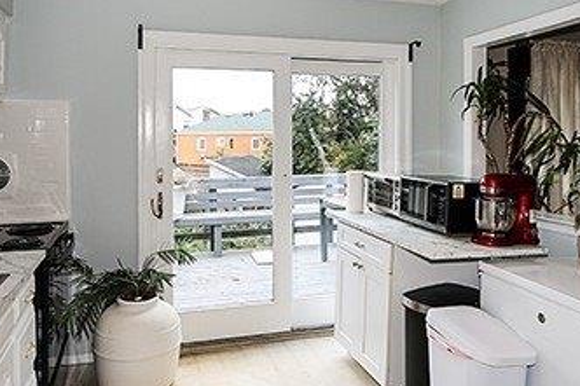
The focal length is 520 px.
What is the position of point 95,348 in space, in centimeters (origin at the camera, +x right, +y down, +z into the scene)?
(-104, 82, 289)

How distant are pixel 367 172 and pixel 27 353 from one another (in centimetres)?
242

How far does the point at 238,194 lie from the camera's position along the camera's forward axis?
11.8 ft

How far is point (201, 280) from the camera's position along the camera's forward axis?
141 inches

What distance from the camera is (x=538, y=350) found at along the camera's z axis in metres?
2.04

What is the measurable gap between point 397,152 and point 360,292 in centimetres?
122

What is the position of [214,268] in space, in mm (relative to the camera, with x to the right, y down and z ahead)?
(-510, 499, 3600)

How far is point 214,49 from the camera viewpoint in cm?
339

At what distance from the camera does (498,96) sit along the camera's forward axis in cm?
315

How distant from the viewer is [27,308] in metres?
2.17

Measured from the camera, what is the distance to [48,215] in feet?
10.6

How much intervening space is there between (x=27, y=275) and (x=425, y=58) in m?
2.98

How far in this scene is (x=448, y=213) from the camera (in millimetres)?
2778

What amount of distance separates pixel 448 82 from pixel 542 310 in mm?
2154

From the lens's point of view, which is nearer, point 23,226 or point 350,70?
point 23,226

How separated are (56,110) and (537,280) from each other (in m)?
2.78

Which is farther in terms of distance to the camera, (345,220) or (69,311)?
(345,220)

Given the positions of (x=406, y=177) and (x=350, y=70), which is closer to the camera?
(x=406, y=177)

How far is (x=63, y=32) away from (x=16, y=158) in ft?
2.67

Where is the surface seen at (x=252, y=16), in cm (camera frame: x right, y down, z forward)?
(-25, -120, 346)

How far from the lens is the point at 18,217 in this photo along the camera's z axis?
3.20 metres
